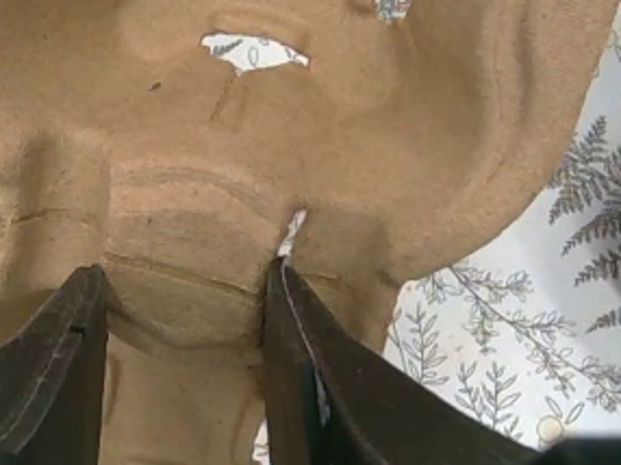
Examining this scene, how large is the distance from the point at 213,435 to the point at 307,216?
8.2cm

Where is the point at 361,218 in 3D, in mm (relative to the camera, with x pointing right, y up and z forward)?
(8, 2, 143)

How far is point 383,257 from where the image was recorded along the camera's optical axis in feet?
0.465

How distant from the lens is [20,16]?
136 millimetres

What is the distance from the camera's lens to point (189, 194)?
13.8 cm

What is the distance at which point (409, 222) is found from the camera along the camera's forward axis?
0.140 m

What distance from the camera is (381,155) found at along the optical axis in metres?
0.151

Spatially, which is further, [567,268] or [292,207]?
[567,268]

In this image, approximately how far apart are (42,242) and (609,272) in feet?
0.832

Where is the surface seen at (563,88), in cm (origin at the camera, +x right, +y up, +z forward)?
(3.6, 2.1, 12.8)

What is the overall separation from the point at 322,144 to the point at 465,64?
0.030m

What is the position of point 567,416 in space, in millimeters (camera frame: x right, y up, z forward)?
(94, -67, 335)

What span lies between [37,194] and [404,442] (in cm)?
8.7

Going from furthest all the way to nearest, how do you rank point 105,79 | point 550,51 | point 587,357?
1. point 587,357
2. point 105,79
3. point 550,51

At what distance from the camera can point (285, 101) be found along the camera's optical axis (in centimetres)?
16.0

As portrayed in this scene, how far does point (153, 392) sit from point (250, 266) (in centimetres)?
7.3

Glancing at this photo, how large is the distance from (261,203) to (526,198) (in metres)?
0.041

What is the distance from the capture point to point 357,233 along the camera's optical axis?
0.471 ft

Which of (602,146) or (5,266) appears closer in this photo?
(5,266)

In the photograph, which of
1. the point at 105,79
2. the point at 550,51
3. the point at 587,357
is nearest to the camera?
the point at 550,51

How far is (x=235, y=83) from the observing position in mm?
159

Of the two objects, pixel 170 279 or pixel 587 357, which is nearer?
pixel 170 279

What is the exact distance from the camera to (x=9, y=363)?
0.096 m
